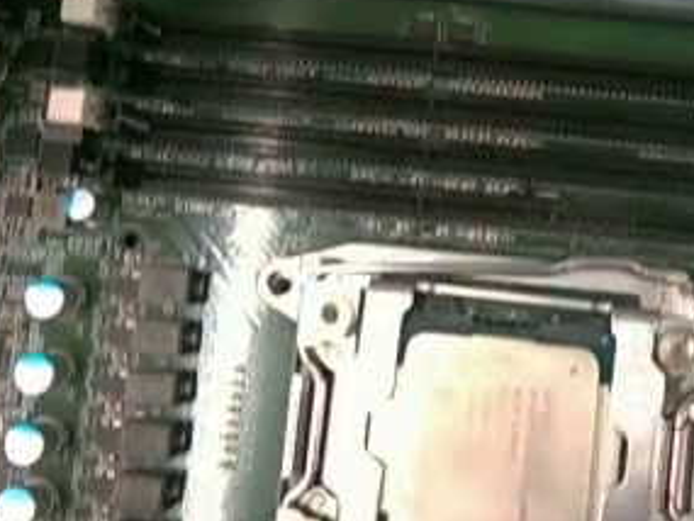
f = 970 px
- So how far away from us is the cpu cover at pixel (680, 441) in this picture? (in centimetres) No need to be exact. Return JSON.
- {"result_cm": 18}
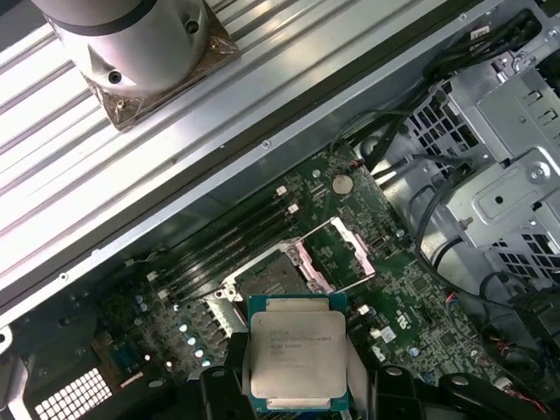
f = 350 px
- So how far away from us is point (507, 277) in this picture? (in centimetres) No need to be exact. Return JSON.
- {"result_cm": 35}
